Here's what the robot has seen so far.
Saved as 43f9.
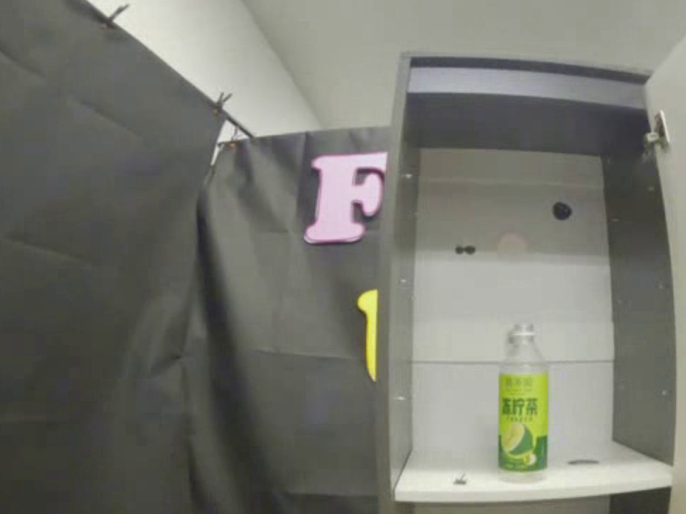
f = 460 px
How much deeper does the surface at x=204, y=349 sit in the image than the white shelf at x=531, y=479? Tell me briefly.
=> Just about 0.78 m.
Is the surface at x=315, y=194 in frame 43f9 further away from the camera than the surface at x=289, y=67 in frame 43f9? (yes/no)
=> no
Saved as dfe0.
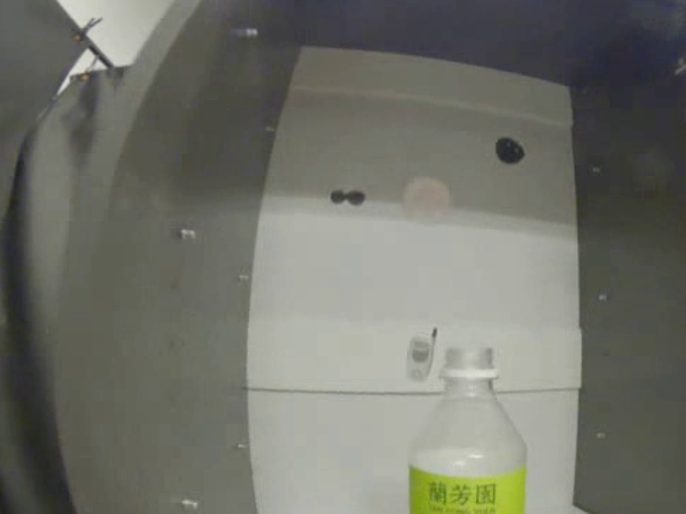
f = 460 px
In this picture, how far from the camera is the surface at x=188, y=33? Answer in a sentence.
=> The depth is 0.20 m.
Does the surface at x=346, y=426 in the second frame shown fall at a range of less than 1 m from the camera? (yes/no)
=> yes
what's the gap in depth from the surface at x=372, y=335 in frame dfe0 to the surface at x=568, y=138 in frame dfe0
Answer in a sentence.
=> The gap is 0.08 m.
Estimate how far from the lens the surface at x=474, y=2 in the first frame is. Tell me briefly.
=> 2.25 m from the camera.
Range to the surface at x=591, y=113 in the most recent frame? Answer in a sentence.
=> It's about 0.48 m away.
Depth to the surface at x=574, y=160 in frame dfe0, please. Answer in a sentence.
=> That's 0.52 m.
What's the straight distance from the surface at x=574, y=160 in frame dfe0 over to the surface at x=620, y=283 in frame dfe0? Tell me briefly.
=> Around 0.22 m.
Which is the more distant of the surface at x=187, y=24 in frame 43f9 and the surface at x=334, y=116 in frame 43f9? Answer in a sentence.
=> The more distant is the surface at x=334, y=116 in frame 43f9.
